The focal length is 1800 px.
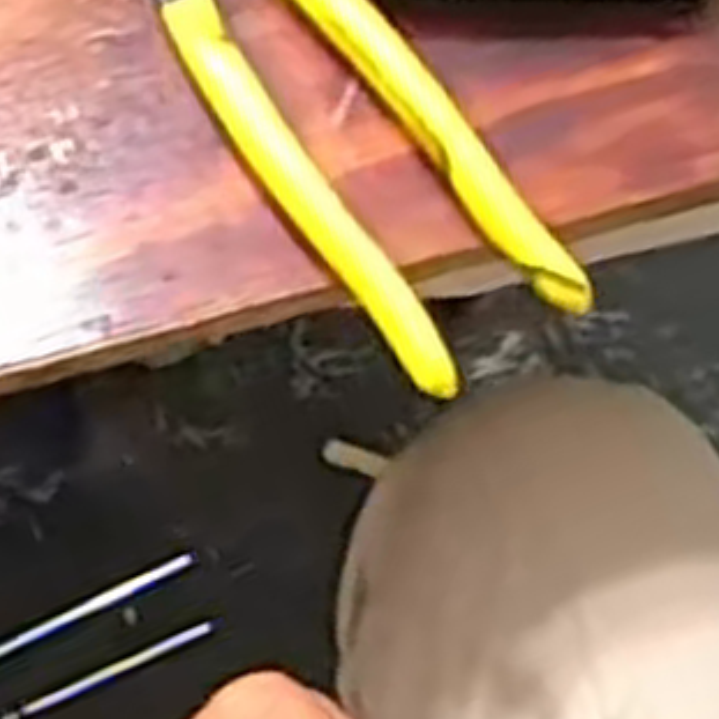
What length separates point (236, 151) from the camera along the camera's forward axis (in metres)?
0.424

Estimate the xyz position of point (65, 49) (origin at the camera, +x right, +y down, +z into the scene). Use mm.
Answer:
(-72, -76, 435)

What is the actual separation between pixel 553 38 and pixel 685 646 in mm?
186

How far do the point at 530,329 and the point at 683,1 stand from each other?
2.327ft

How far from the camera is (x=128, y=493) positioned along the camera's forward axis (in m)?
1.113

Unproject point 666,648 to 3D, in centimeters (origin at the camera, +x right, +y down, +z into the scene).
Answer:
(8.7, 8.1, 53.1)

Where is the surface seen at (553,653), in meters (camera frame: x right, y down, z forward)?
(0.056, 0.084, 0.540)

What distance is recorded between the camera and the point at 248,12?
441mm

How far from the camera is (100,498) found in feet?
3.633

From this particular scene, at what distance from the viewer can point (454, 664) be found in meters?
0.563

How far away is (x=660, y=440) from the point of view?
59.3 cm

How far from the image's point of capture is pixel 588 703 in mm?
533

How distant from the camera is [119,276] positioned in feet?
1.387

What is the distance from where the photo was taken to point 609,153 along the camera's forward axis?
0.439 meters
